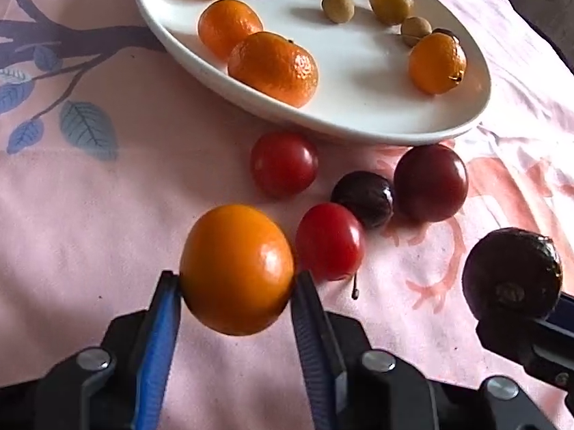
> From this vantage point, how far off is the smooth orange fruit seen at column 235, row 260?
The smooth orange fruit seen at column 235, row 260 has a depth from the camera of 11.1 centimetres.
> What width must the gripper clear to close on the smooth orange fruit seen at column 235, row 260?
The width across the smooth orange fruit seen at column 235, row 260 works out to 3.2 centimetres.
